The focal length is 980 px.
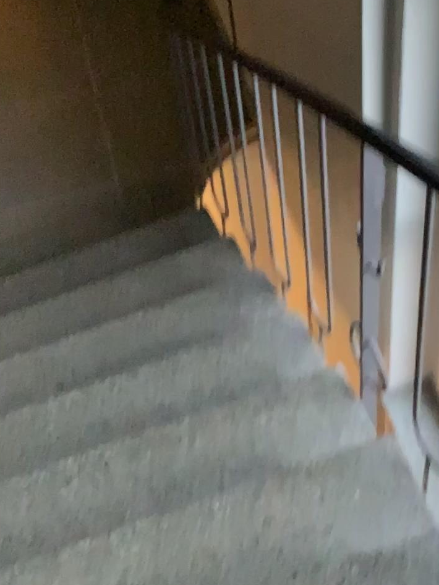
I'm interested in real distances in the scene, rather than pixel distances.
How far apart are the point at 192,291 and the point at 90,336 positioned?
0.37 metres

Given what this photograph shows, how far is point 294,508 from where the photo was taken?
2183 millimetres

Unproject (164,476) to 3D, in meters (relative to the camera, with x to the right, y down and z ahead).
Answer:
(-0.13, 0.43, 2.34)

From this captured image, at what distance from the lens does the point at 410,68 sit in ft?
7.90

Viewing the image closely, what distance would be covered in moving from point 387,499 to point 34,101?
10.3 feet

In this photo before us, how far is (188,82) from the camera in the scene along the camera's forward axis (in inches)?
136

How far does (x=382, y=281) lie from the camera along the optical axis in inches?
119

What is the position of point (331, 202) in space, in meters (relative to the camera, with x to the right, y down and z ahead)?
(0.40, -0.32, 3.47)

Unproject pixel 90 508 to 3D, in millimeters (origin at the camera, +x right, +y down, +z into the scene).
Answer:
(-293, 492, 2266)

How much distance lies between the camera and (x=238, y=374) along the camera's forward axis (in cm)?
267

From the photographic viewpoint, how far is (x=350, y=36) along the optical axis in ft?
8.70

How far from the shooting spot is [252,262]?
3.18 meters

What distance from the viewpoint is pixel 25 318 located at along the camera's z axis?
322 cm

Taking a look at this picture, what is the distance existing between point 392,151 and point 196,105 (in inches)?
50.8

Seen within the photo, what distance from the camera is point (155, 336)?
9.43ft
